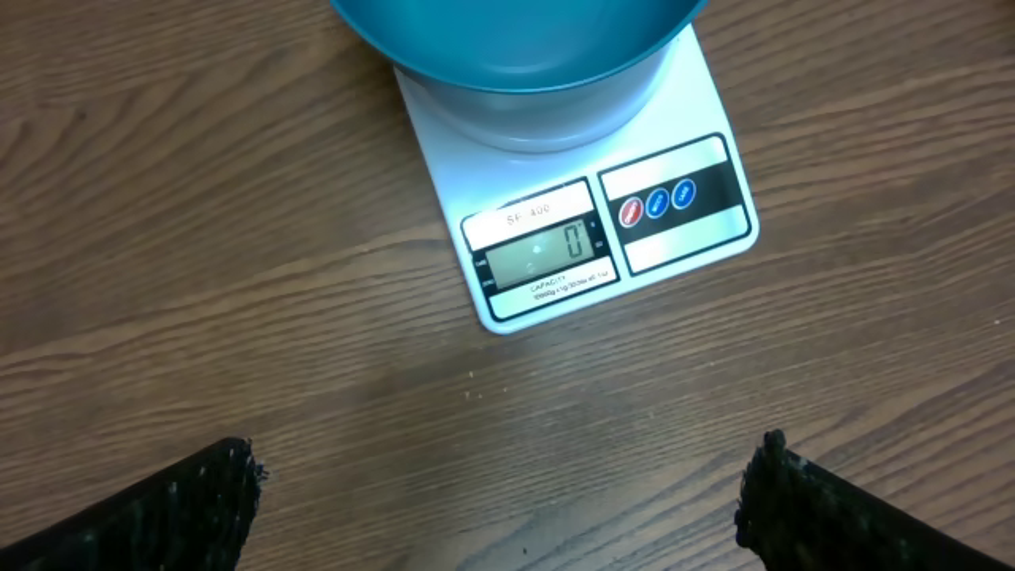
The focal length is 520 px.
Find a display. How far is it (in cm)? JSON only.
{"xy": [555, 248], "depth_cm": 26.0}
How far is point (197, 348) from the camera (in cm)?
27.4
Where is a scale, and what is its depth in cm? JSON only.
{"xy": [600, 216], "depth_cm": 26.0}
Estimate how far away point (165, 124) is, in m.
0.281
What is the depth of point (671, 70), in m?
0.260
